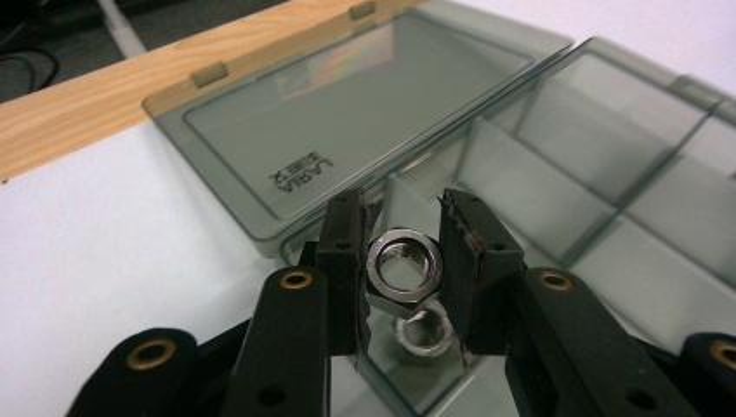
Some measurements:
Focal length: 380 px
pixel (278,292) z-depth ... 6.5 centimeters.
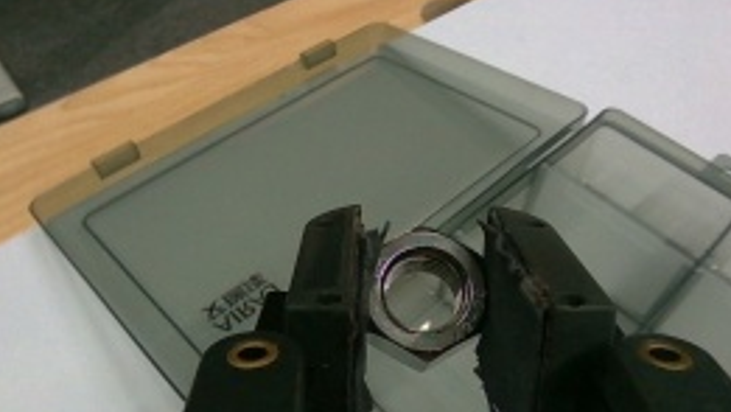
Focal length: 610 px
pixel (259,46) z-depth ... 37.7 centimeters.
